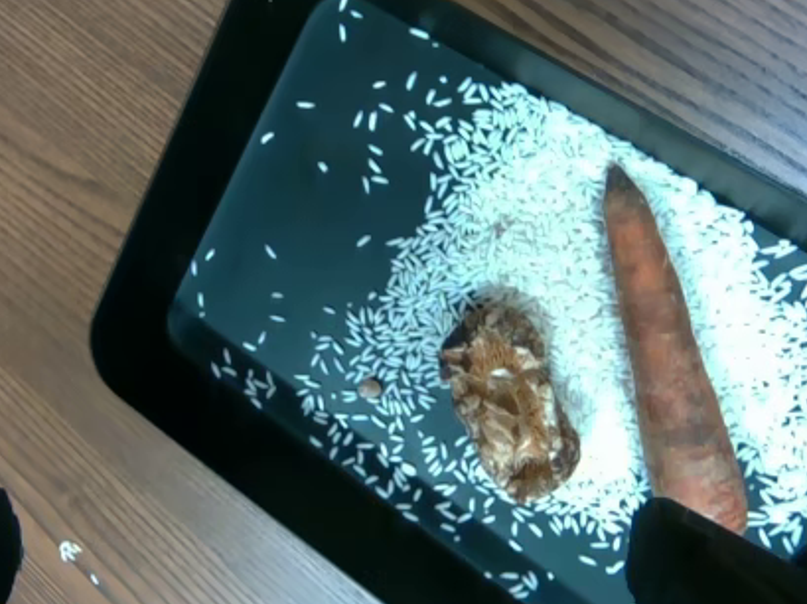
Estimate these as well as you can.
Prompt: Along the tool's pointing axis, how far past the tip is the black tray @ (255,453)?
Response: about 14.2 cm

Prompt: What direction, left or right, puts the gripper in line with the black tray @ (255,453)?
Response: left

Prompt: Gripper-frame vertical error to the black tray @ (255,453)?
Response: down: 10.6 cm

